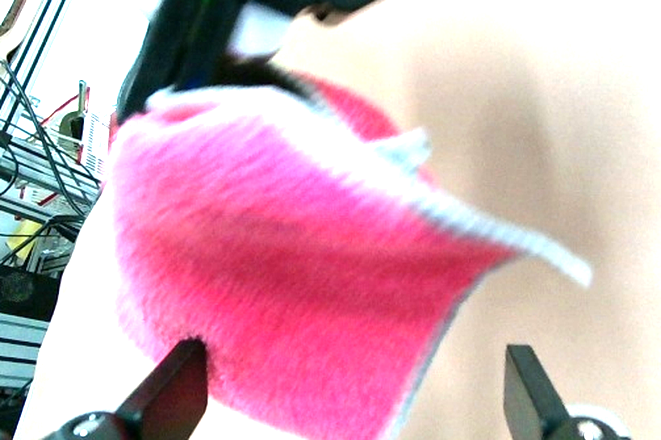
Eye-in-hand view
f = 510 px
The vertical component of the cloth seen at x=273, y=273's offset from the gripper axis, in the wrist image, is 0.03m up.
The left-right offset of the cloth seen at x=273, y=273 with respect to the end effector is 0.02m to the left.
